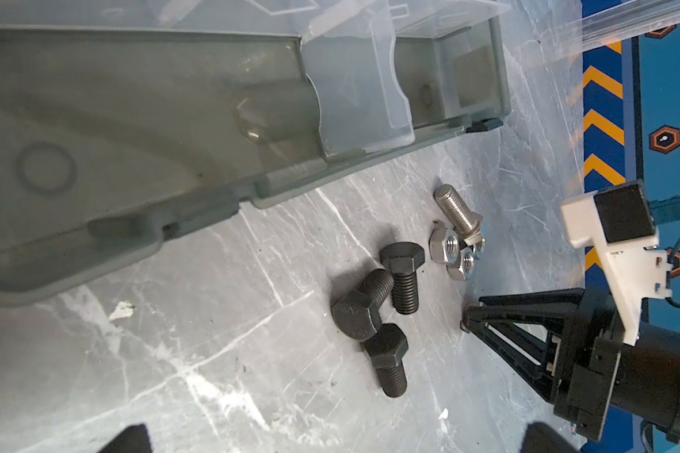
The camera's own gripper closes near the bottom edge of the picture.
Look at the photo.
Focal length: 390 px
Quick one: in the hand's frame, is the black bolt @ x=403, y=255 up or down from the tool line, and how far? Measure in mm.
down: 32 millimeters
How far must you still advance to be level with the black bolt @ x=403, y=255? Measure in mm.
140 millimeters
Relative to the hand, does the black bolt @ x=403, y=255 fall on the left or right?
right
